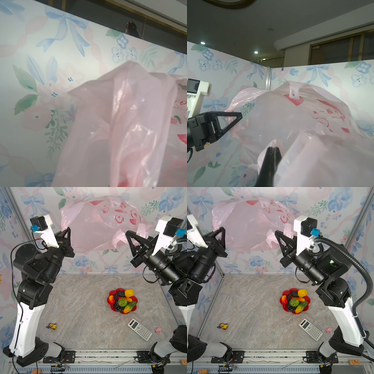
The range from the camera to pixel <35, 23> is 0.517 m.
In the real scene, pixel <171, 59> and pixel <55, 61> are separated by 0.539 m, point to point.
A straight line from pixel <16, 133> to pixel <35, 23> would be 0.345 m long.
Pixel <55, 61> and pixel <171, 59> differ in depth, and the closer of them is pixel <55, 61>.
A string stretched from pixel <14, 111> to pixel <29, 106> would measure 0.042 m.
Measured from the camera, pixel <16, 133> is 0.548 m away.
